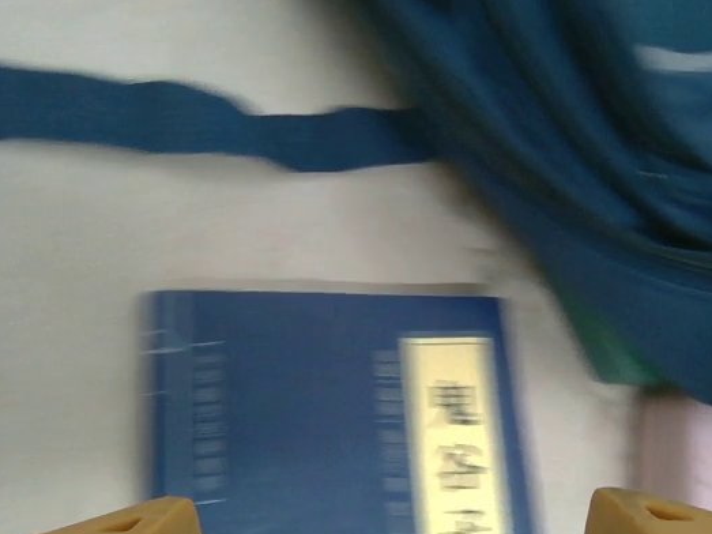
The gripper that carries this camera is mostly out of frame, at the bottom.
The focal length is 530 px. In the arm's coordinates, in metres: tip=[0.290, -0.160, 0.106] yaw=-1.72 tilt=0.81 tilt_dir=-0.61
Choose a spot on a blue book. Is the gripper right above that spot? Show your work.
Blue book: at (336, 431)
Spot straight below the gripper: (277, 490)
Offset right in the image ~ 0.019 m
Offset up in the image ~ 0.018 m
Image right, in the arm's axes = (cos(yaw), sin(yaw)) = (cos(-1.72), sin(-1.72)) = (-0.149, -0.989)
Image up, in the arm's axes = (-sin(yaw), cos(yaw)) = (0.989, -0.149)
Move = offset right * image right + offset up * image up = 0.019 * (-0.149, -0.989) + 0.018 * (0.989, -0.149) = (0.015, -0.021) m
Goal = tip + move = (0.290, -0.160) + (0.015, -0.021) = (0.305, -0.181) m
Distance to move = sqrt(0.015**2 + (-0.021)**2) = 0.026 m
Lined up (within 0.02 m)? 0.026 >= 0.02, so no
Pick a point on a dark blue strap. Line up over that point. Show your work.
Dark blue strap: at (0, 101)
Spot straight below the gripper: (277, 490)
Offset right in the image ~ -0.091 m
Offset up in the image ~ 0.113 m
Image right, in the arm's axes = (cos(yaw), sin(yaw)) = (cos(-1.72), sin(-1.72)) = (-0.149, -0.989)
Image up, in the arm's axes = (-sin(yaw), cos(yaw)) = (0.989, -0.149)
Move = offset right * image right + offset up * image up = -0.091 * (-0.149, -0.989) + 0.113 * (0.989, -0.149) = (0.125, 0.073) m
Goal = tip + move = (0.290, -0.160) + (0.125, 0.073) = (0.415, -0.087) m
Distance to move = sqrt(0.125**2 + 0.073**2) = 0.145 m
Lined up to begin with (within 0.02 m)? 0.145 >= 0.02, so no
